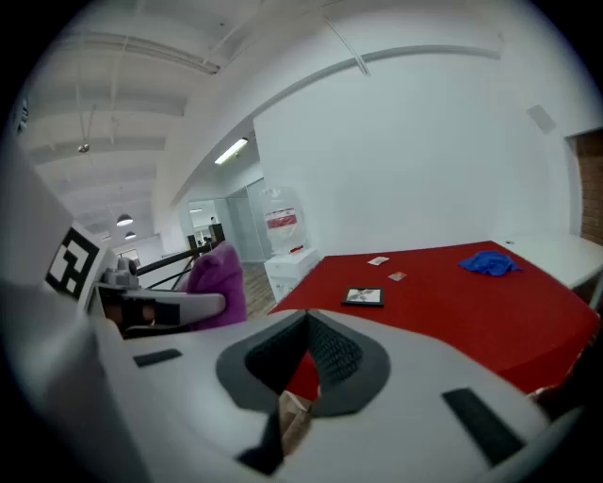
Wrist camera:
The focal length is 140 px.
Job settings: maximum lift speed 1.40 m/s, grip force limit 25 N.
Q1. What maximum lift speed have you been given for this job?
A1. 1.40 m/s

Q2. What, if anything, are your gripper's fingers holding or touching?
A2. Nothing that I can clearly see

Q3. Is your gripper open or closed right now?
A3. It's hard to tell for certain, but the fingers look at least partly open, with a gap between them.

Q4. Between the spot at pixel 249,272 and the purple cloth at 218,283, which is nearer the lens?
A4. The purple cloth at 218,283

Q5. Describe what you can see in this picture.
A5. A wide-angle view of a white-walled room shows a table covered in red with a blue cloth, a small framed picture and a couple of small flat items on it, and something purple off to the left.

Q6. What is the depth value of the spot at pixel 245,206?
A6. 4175 mm

